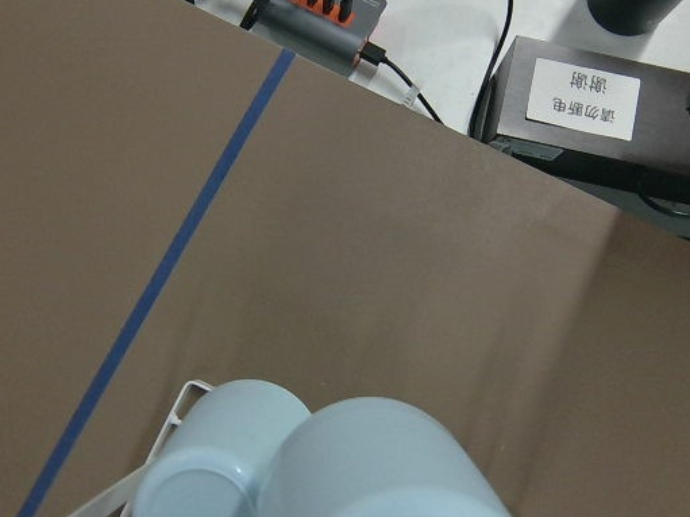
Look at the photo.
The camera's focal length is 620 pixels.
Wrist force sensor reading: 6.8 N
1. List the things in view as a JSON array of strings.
["brown surface", "blue line", "pale cup-like objects", "white frame", "dark box with a white label", "grey device with orange parts", "black cables", "black rounded object"]
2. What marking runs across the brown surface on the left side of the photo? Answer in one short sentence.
A straight blue line runs diagonally across it.
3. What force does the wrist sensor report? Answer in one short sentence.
The wrist sensor reports 6.8 N.
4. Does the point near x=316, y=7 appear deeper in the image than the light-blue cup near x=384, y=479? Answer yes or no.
Yes
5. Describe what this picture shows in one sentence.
A brown surface with a blue line across it has two pale rounded objects like upside-down cups and part of a white frame at the bottom, with dark devices and cables on a white area at the top.
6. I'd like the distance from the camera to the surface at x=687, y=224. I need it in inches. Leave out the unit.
20.1
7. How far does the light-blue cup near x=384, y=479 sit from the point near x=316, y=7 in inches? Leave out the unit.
17.4
